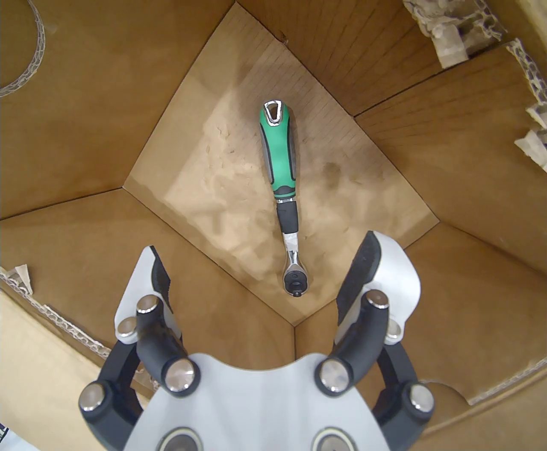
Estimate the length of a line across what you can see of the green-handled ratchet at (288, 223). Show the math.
True span ≈ 20.1 cm
Opposite edges: (271, 100), (299, 296)
Span in the image = √((299 − 271)² + (296 − 100)²) = 198 px
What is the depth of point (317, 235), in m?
0.237
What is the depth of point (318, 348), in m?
0.233
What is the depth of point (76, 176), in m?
0.166
